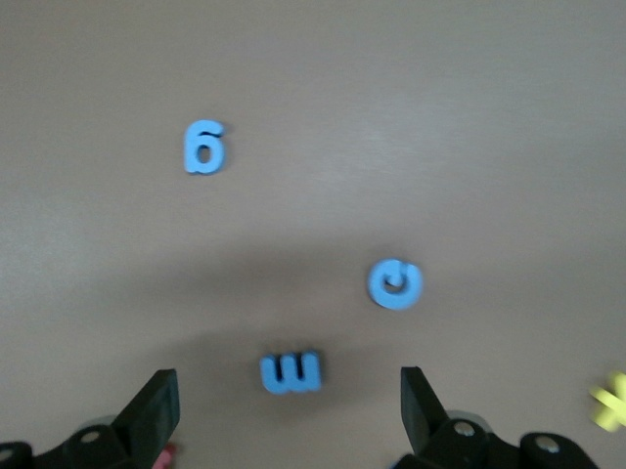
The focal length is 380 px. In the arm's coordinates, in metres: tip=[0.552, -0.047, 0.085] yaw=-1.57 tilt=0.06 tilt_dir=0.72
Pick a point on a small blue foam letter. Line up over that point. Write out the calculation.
Small blue foam letter: at (202, 134)
Where the gripper would land: (302, 322)
Error right in the image ≈ -0.058 m
Error up in the image ≈ 0.118 m
Image right, in the arm's axes = (cos(yaw), sin(yaw)) = (cos(-1.57), sin(-1.57)) = (0.001, -1.000)
Image up, in the arm's axes = (-sin(yaw), cos(yaw)) = (1.000, 0.001)
Move = error right * image right + error up * image up = -0.058 * (0.001, -1.000) + 0.118 * (1.000, 0.001) = (0.118, 0.058) m
Goal = tip + move = (0.552, -0.047) + (0.118, 0.058) = (0.670, 0.011) m
Length of the move = sqrt(0.118^2 + 0.058^2) = 0.131 m
Already lined up (within 0.02 m)? 0.131 >= 0.02, so no
